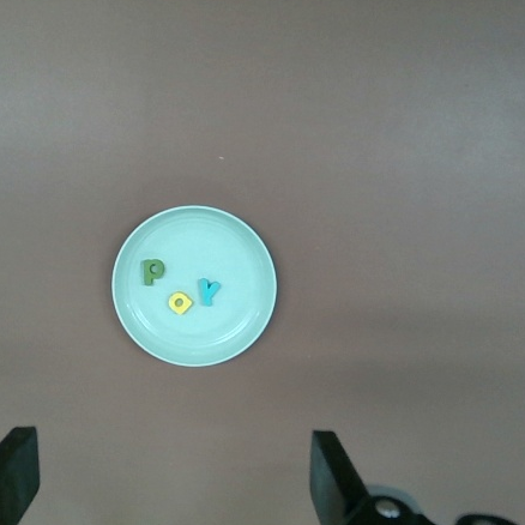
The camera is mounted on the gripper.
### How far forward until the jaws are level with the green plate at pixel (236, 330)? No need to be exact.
Still 16 inches.

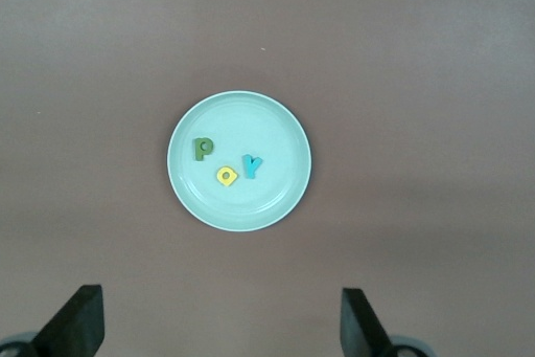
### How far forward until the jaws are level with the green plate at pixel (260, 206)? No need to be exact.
Still 17 inches.

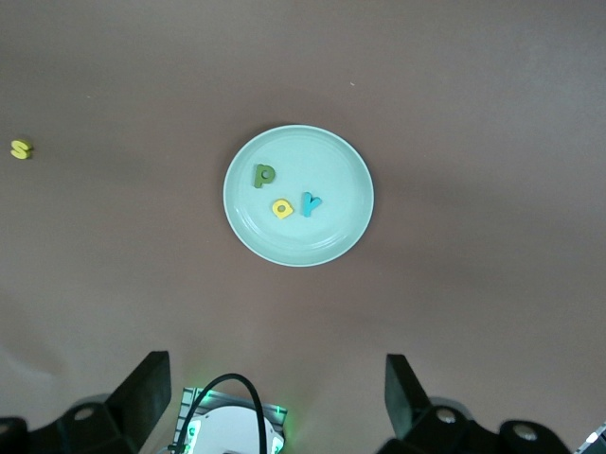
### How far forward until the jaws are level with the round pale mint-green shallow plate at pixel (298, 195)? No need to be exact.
Still 14 inches.

